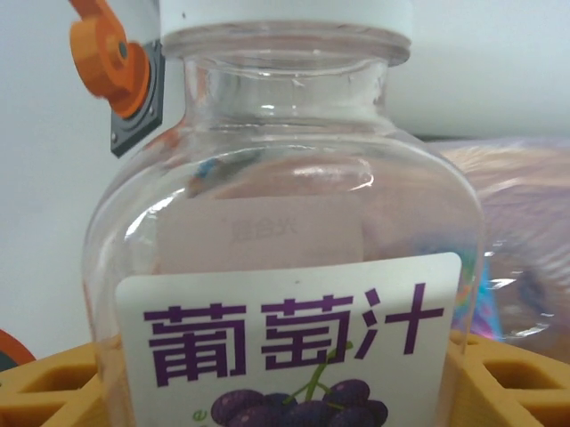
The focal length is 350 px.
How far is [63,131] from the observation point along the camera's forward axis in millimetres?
230

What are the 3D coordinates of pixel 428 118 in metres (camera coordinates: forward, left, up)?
(0.492, -0.208, 0.134)

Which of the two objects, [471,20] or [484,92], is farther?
[484,92]

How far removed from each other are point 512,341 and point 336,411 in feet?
0.584

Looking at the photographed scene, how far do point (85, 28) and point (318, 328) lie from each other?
268mm

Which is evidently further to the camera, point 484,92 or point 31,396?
point 484,92

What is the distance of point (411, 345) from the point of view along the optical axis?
0.061 m

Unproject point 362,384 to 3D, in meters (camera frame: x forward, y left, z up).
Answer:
(0.062, -0.014, -0.030)

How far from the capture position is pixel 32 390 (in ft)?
0.218

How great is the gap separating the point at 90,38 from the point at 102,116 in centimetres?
5.3

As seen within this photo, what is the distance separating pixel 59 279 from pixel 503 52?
0.473m

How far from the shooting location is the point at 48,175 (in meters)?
0.221

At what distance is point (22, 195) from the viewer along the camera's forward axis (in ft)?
0.673

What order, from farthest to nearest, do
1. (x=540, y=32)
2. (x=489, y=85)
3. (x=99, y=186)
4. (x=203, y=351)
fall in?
(x=489, y=85) > (x=540, y=32) > (x=99, y=186) > (x=203, y=351)

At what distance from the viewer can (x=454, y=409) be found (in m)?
0.072

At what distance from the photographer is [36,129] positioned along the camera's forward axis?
21.0 cm

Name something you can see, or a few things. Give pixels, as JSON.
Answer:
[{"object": "clear bottle", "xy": [285, 267]}]

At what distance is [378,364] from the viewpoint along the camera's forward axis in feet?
0.200
